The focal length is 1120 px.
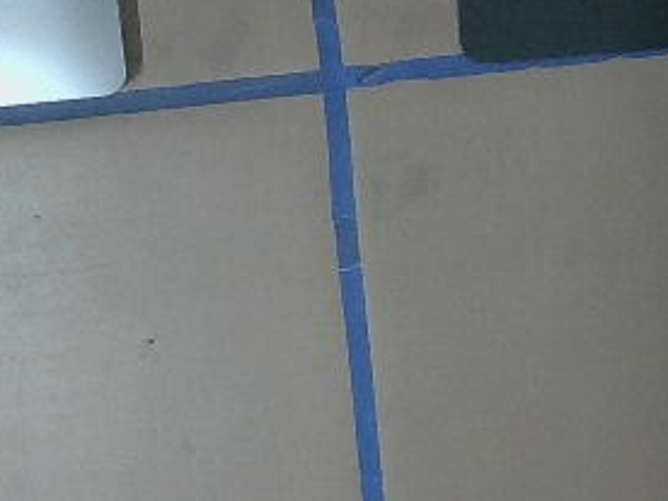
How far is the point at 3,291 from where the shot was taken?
50.1 centimetres

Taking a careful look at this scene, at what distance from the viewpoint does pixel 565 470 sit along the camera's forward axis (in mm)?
524

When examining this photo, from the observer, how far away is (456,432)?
519 millimetres

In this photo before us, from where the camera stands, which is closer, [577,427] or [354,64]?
[354,64]

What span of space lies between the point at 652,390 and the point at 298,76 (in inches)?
8.36

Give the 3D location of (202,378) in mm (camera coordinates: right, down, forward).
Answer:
(-60, 58, 512)

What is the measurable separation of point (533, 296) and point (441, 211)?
0.06 meters

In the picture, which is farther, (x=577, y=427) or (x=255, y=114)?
(x=577, y=427)

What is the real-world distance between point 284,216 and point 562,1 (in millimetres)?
152

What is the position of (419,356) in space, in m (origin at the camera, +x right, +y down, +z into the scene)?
(0.038, 0.047, 0.511)

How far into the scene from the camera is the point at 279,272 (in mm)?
501

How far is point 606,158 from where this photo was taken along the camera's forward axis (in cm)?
49.0

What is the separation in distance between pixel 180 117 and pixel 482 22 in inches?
5.39

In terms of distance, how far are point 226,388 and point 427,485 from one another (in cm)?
10.2

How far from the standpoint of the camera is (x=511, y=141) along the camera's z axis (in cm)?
48.8

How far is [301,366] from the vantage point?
51.1cm

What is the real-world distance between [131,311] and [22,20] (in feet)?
0.45

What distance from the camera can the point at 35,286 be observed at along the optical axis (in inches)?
19.72

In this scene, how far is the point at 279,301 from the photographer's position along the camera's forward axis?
504 mm

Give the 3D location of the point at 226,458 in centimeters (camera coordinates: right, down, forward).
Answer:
(-5.0, 9.5, 52.1)
